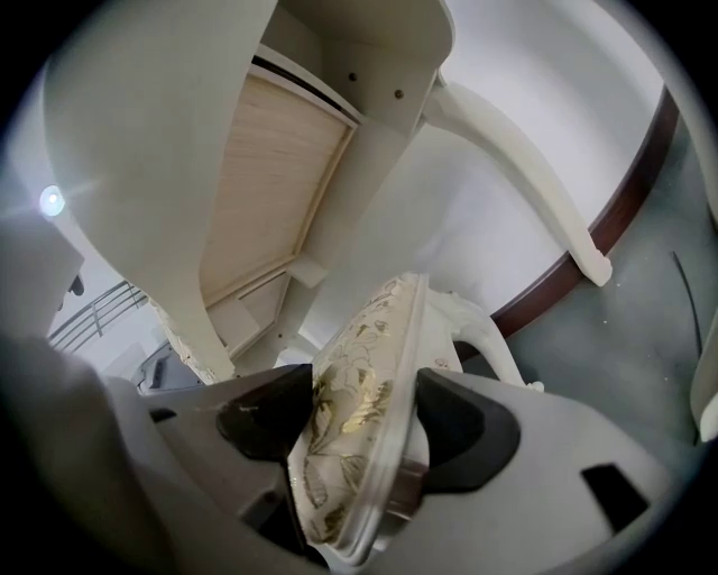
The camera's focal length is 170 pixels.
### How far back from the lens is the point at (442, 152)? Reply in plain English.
Close to 27.5 centimeters.

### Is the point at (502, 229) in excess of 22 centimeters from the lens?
yes

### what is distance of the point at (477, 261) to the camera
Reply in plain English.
37.1 centimeters from the camera.

